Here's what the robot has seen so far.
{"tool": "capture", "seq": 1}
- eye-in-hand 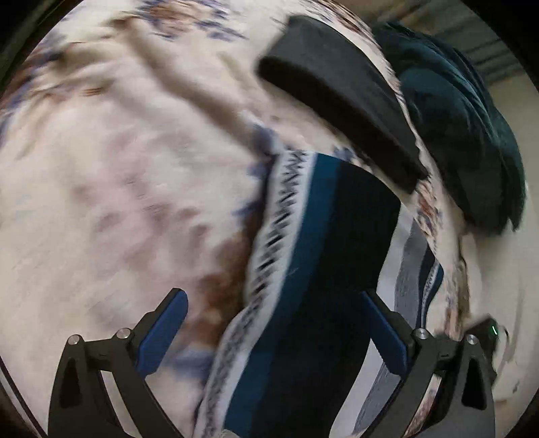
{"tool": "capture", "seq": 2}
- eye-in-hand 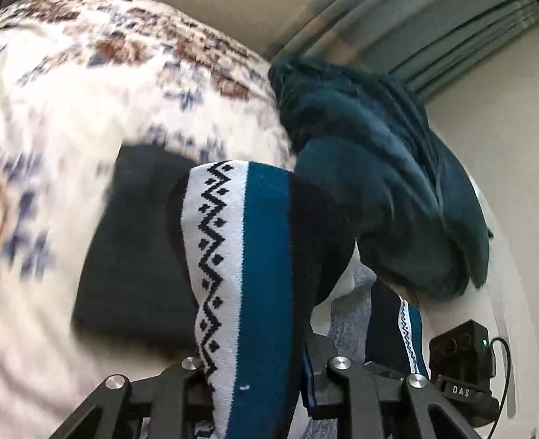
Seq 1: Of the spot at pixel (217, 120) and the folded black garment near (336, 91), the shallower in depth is the spot at pixel (217, 120).
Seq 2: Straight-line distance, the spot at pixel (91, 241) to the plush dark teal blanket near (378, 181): 514 millimetres.
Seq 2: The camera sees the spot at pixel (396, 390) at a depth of 65 millimetres.
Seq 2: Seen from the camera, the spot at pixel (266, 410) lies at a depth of 62 millimetres.
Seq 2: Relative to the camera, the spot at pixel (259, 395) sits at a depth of 63 millimetres.
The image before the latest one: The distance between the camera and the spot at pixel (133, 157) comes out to 107 millimetres.
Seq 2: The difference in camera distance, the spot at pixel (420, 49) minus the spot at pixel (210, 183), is 929 millimetres.
